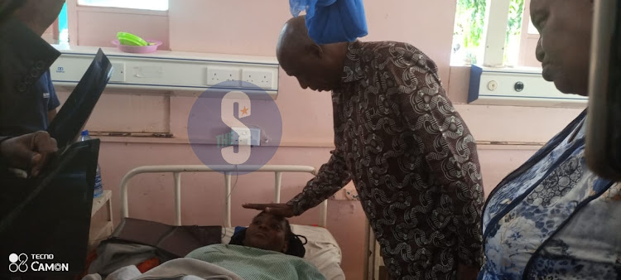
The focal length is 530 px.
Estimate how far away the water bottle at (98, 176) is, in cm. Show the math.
Edge pixels: (83, 130), (100, 195)
Actual size ≈ 22.4 cm
Apparent size = √((100 − 83)² + (195 − 130)²) = 67 px
Distance from the camera = focal length × actual size / apparent size = 530 × 22.4 / 67 = 177.2 cm
